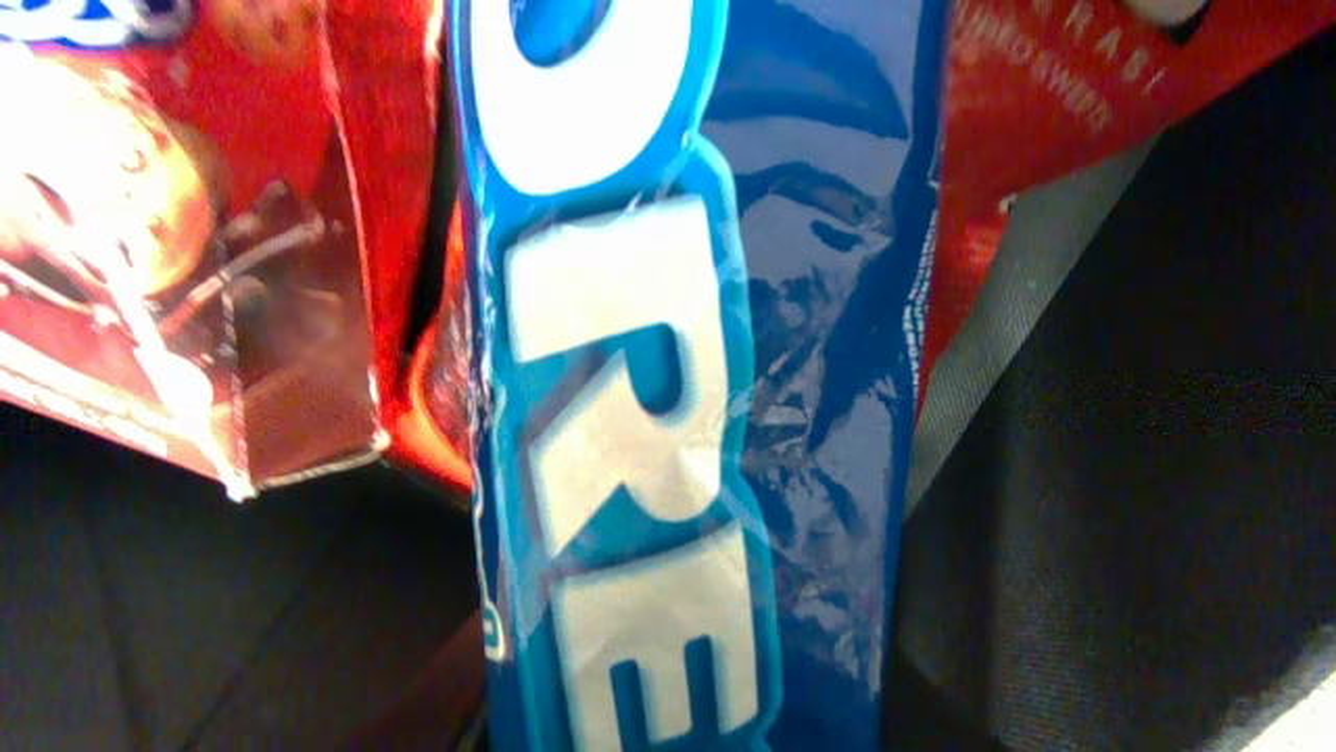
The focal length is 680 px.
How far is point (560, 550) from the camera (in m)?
0.057
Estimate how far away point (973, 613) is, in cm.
11.3
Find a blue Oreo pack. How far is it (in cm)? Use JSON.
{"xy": [698, 134], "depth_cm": 5.2}
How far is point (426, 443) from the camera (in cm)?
11.7
